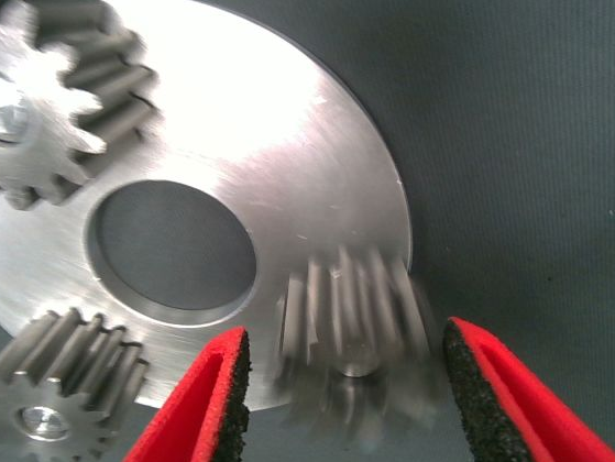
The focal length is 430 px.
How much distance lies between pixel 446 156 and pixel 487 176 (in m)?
0.013

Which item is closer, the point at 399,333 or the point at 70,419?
the point at 399,333

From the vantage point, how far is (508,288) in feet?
0.425

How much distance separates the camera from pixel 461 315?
136 mm

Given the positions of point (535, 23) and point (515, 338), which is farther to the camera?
point (515, 338)

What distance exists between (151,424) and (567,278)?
0.396 ft

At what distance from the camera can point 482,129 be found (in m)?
0.106

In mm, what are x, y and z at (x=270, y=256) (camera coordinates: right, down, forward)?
(-11, 7, 120)

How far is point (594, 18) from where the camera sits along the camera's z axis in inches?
3.66

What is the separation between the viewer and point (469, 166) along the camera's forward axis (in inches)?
4.36

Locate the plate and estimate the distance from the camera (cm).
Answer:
(285, 150), 10.5 cm

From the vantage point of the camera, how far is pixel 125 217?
0.123 meters

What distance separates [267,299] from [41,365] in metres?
0.065

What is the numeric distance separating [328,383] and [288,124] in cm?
6.3

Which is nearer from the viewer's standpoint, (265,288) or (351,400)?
(351,400)

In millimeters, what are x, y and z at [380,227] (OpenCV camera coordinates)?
(19, -1, 114)

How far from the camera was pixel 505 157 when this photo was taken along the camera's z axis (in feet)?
0.358

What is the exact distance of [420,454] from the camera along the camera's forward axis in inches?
6.92
